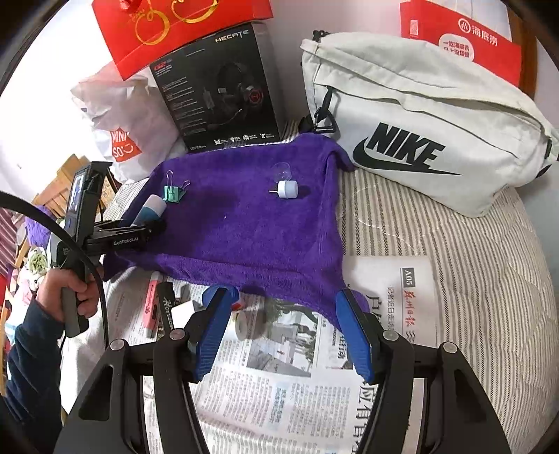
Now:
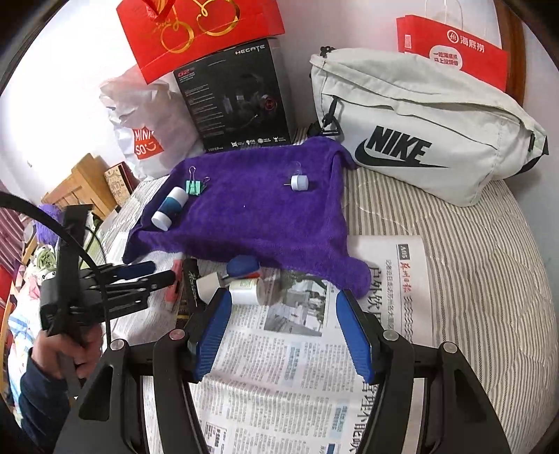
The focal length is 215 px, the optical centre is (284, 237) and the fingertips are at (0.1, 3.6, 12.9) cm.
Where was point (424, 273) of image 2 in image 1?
[430, 304]
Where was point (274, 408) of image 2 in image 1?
[259, 450]
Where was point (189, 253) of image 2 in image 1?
[166, 273]
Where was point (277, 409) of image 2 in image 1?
[263, 450]
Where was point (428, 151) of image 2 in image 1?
[440, 155]
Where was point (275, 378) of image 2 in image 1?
[260, 419]
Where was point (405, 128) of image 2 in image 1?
[413, 127]
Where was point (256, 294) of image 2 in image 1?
[236, 331]
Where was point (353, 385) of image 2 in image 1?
[344, 430]
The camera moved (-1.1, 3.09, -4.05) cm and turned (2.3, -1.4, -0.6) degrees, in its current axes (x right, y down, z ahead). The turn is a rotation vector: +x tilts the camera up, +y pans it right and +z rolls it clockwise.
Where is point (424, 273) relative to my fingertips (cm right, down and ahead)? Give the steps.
Match in image 1: (430, 304)
Lens distortion: too large to triangulate
Estimated depth ≈ 19.7 cm
Right of the camera ≈ 15.3 cm
Down from the camera ≈ 4.0 cm
From the fingertips = (right, down, depth) − fingertips = (15.3, 4.0, 19.7) − (0.1, 3.6, 12.9) = (15.2, 0.4, 6.8) cm
Would closing now pinch that exact spot? no
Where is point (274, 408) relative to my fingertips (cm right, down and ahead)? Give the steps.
Match in image 1: (259, 450)
Lens distortion: too large to triangulate
Estimated depth ≈ 14.9 cm
Right of the camera ≈ -0.9 cm
Down from the camera ≈ 15.4 cm
From the fingertips = (right, down, depth) − fingertips = (-0.9, 15.4, 14.9) − (0.1, 3.6, 12.9) = (-1.0, 11.8, 2.0) cm
Would closing now pinch that exact spot? no
